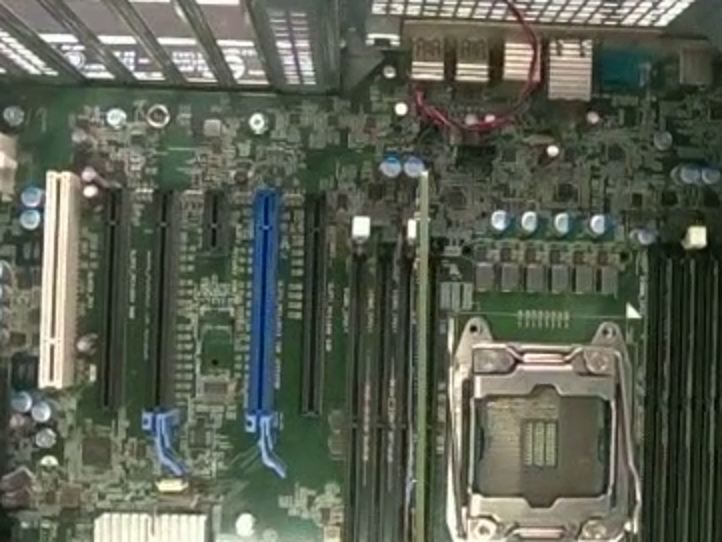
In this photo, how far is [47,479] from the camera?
1.051 ft

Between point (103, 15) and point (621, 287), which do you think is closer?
point (103, 15)

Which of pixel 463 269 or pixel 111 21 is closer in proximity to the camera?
pixel 111 21

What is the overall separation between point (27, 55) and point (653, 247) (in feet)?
0.844

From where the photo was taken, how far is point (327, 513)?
32.2cm

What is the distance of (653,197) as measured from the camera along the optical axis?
1.084 feet

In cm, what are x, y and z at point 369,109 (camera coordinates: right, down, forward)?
(0.4, -6.7, 33.0)

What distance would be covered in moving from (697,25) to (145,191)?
22.3cm

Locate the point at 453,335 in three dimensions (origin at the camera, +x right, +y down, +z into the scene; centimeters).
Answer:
(3.8, 2.7, 32.5)

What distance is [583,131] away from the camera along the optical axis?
331 millimetres

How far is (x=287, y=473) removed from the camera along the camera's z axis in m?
0.322

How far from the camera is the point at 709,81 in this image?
31.0 centimetres

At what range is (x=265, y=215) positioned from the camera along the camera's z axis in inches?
12.72

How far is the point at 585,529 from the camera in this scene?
1.048 ft

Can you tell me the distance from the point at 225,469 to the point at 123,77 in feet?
0.535

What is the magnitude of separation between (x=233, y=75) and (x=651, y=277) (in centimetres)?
18.9

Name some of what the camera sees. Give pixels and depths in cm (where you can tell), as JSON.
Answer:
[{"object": "empty processor socket", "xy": [541, 445], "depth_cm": 32.2}, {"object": "ram", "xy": [423, 365]}]

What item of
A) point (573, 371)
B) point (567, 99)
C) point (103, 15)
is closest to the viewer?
point (103, 15)
